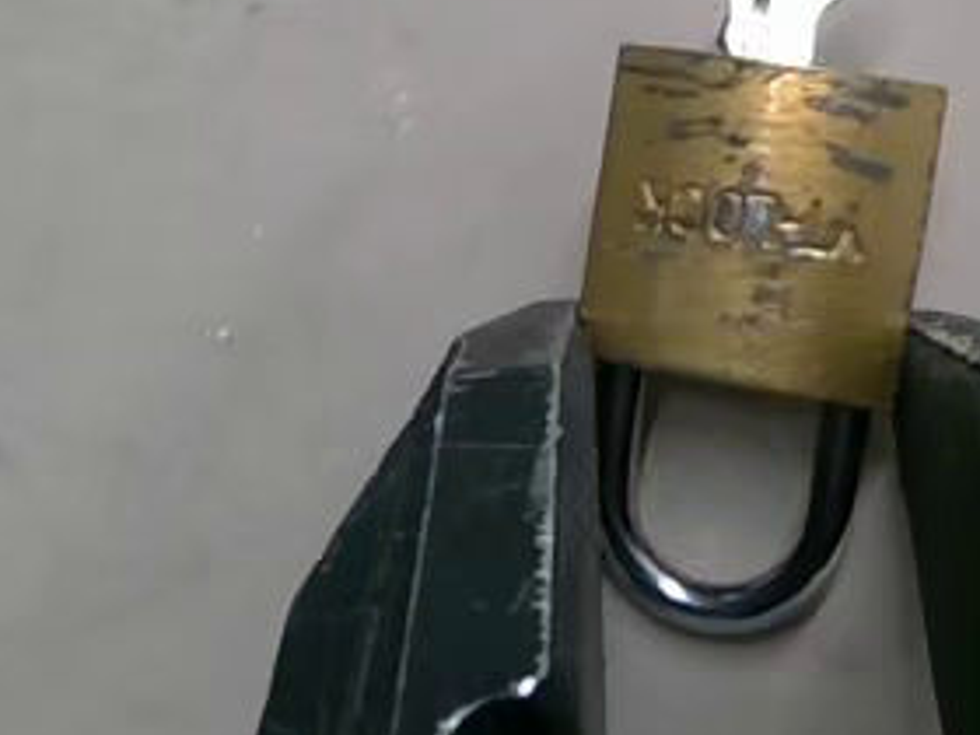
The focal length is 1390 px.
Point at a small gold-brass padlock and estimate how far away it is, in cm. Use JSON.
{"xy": [764, 190], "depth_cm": 10.0}
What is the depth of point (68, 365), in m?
0.109
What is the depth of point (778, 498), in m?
0.107
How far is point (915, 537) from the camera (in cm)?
9.6
